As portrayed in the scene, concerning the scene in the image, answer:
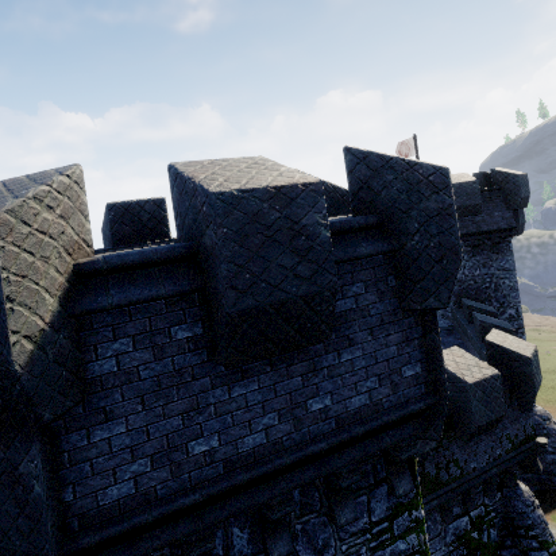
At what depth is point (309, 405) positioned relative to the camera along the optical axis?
5411mm

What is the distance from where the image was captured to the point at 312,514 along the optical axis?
6095mm

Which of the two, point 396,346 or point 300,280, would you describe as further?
point 396,346

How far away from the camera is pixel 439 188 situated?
5.72m

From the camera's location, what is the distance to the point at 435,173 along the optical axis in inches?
224

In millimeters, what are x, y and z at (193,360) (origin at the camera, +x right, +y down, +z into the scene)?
(-908, 853, 4612)

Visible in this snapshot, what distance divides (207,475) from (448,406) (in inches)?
450

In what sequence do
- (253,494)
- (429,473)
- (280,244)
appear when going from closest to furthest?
(280,244) → (253,494) → (429,473)

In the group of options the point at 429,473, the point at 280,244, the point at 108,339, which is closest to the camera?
the point at 108,339

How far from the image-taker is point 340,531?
6345 mm

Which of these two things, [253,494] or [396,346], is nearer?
[253,494]

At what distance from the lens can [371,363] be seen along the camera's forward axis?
231 inches

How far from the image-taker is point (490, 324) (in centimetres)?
1875

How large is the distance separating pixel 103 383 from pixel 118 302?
2.60ft

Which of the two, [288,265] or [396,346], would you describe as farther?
[396,346]

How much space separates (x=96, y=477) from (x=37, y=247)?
7.40 feet

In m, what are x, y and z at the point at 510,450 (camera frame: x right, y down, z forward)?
(7.32, 5.37, 16.01)

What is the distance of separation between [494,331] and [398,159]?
13.2m

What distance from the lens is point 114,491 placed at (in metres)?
4.26

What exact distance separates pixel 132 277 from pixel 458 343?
2089 cm

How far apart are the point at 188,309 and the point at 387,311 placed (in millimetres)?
2760

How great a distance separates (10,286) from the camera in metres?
3.22

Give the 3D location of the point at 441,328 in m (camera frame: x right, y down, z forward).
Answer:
(8.47, 2.48, 24.93)
